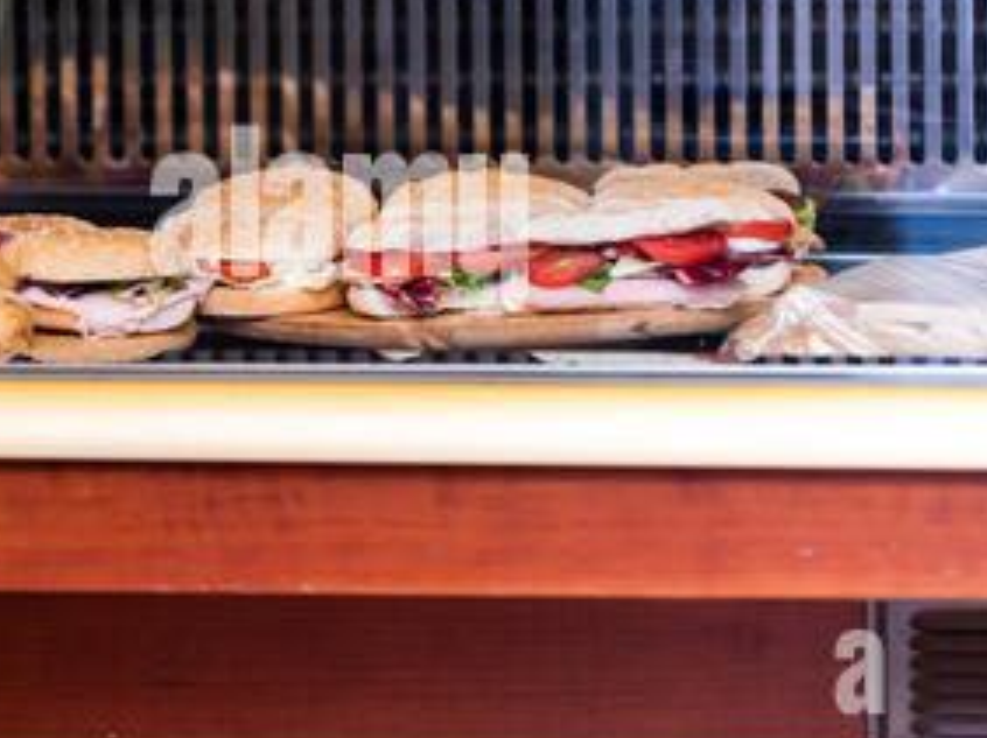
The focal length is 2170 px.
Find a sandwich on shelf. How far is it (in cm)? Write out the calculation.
Pixel: (666, 246)
Opposite edges: (530, 260), (806, 232)
Size in the image = sqrt((806 - 530)^2 + (260 - 232)^2) = 277 px
Actual size: about 16.4 cm
Distance from the camera = focal length * actual size / size in the image = 2170 * 16.4 / 277 = 128.5 cm
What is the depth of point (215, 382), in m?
1.112
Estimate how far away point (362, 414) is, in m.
1.097
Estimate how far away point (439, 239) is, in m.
1.279
